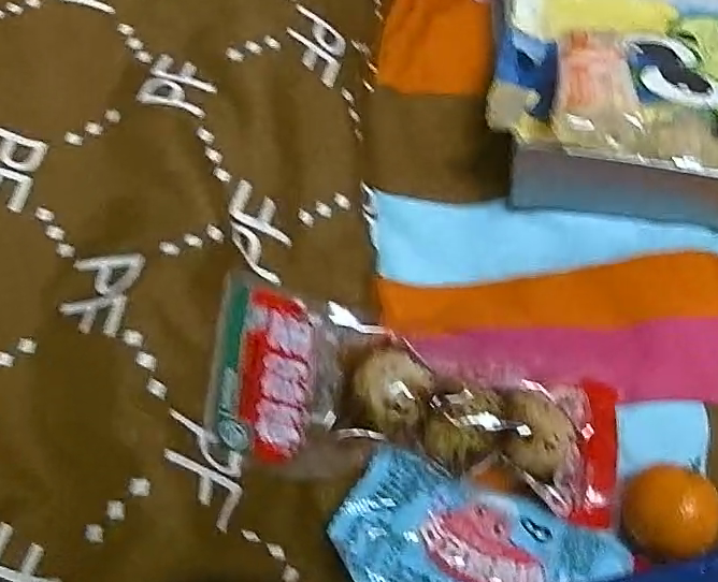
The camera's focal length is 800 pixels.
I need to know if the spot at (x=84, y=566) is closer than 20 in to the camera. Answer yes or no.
yes
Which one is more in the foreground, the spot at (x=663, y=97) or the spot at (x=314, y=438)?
the spot at (x=314, y=438)
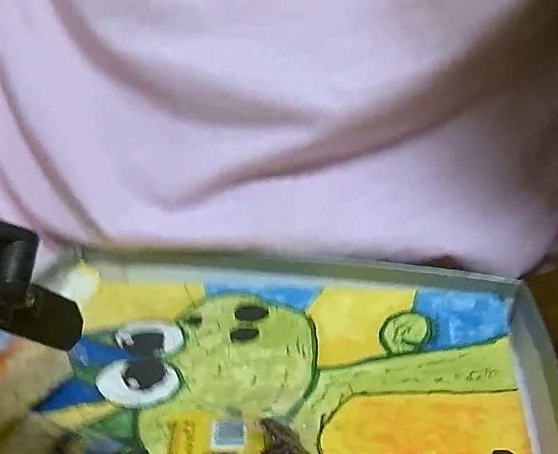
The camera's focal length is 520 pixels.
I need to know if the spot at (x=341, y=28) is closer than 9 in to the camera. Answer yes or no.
no
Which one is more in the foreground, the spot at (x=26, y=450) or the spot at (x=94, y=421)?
the spot at (x=26, y=450)
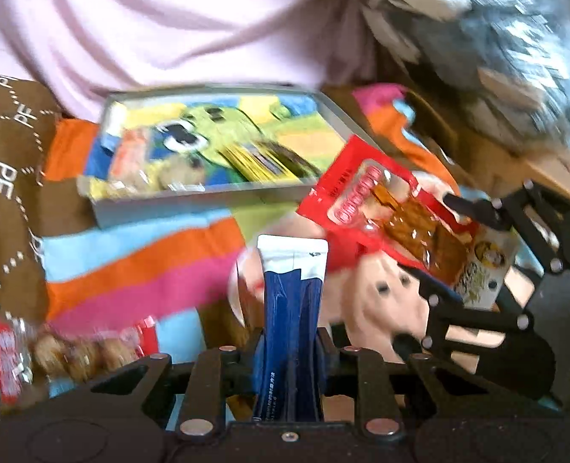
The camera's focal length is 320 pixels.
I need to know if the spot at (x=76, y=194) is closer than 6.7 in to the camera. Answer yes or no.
no
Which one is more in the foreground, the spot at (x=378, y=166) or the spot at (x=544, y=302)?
the spot at (x=544, y=302)
